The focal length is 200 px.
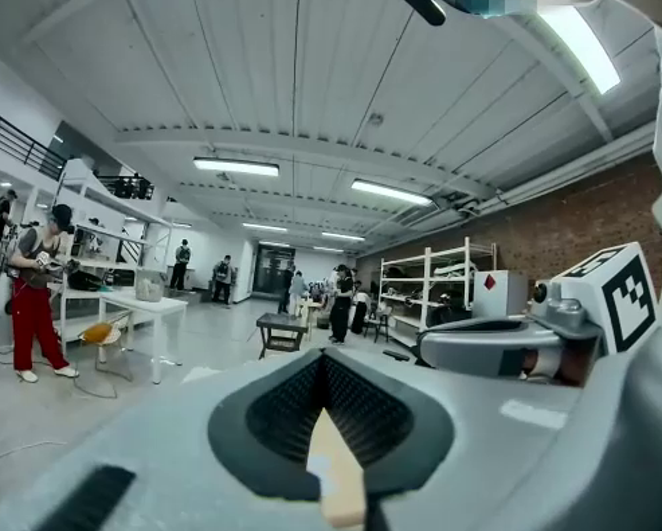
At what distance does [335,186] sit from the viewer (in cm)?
346.2

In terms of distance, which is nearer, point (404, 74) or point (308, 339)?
point (404, 74)

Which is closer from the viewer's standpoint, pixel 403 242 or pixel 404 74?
pixel 404 74

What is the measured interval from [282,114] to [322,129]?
485 millimetres

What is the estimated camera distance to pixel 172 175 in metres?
3.138

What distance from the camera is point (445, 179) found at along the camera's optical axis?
97.82 inches

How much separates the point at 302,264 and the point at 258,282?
1.344m

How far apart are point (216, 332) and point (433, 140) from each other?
14.326 ft

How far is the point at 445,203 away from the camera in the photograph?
3161 mm

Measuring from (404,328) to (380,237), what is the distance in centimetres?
243.7

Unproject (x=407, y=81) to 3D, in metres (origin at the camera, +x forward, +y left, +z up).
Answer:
(1.291, -0.682, 1.538)

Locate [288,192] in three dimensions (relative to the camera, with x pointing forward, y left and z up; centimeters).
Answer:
(388.4, 86.1, 147.3)

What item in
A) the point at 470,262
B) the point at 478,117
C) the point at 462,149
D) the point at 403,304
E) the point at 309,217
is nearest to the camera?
the point at 478,117

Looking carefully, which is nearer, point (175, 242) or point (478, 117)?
point (478, 117)

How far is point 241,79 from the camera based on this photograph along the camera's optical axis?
4.303 feet

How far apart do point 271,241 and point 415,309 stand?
156.05 inches

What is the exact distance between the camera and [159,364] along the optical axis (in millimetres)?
1437

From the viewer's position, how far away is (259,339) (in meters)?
3.367

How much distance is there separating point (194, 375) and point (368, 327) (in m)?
4.583

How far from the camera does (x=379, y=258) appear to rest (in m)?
5.519

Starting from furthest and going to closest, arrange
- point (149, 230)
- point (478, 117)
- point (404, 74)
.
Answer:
point (149, 230), point (478, 117), point (404, 74)

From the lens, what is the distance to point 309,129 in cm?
203.4

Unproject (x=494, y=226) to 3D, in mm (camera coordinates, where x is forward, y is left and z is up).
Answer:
(2757, -2626, 582)
